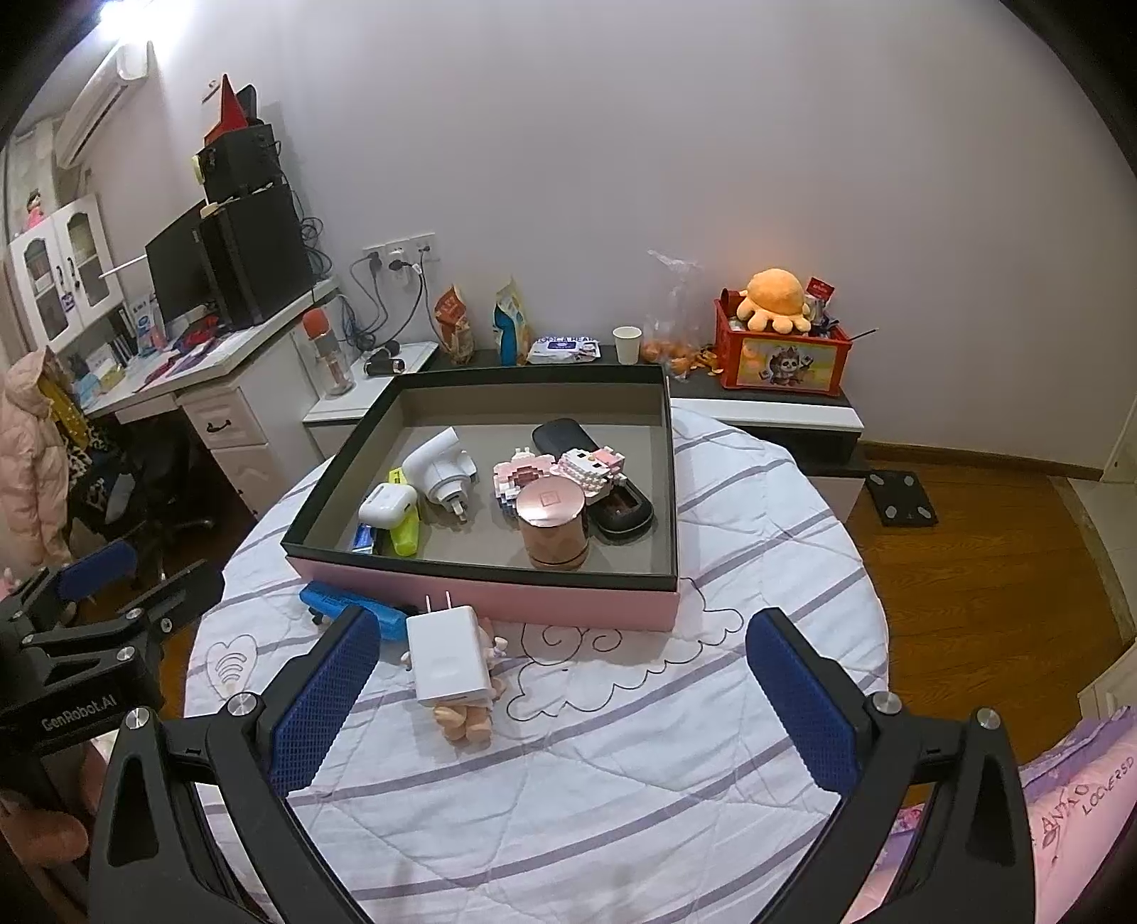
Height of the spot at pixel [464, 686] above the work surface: 48 mm
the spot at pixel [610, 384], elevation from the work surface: 37 mm
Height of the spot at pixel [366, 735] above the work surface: 0 mm
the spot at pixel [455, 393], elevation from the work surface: 34 mm
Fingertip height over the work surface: 141 mm
